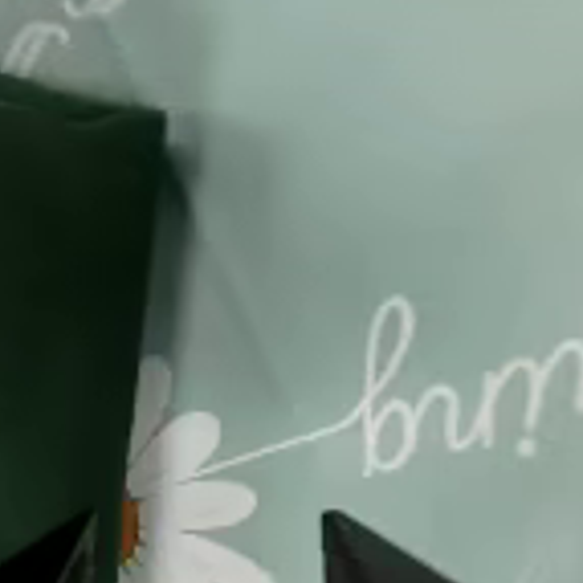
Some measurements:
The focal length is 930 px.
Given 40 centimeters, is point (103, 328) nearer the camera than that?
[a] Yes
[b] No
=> a
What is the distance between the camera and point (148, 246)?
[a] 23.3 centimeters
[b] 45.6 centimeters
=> a
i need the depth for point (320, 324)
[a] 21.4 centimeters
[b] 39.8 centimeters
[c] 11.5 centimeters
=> a
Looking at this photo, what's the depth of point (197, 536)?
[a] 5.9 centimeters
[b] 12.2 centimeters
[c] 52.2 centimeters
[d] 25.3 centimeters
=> d
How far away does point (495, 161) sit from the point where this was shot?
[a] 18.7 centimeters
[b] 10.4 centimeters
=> a
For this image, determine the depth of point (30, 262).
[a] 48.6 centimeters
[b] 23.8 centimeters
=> b
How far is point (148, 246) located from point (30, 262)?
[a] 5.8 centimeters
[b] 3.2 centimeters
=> b
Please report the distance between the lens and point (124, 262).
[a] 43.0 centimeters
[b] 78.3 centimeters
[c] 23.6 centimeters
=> c
